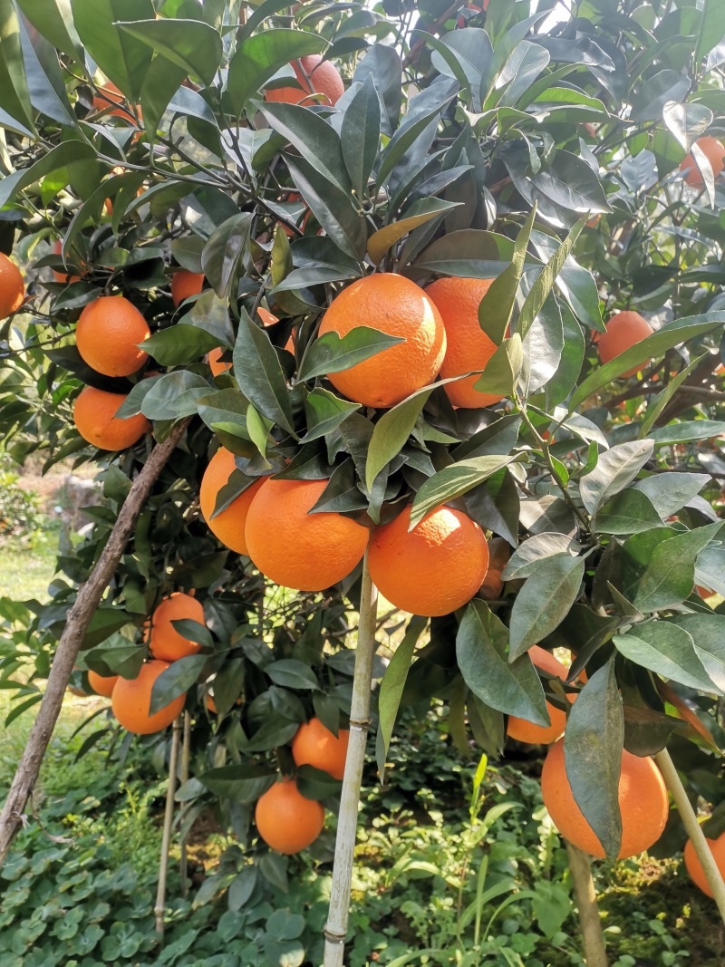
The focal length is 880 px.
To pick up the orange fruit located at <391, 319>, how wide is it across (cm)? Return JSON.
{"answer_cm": 7.9}
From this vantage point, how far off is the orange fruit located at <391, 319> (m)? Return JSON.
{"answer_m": 0.503}
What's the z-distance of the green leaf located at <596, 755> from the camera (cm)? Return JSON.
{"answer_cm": 48.6}
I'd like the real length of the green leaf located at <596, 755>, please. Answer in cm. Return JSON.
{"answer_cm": 10.3}
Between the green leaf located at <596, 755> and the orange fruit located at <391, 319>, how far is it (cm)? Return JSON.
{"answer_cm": 27.1}
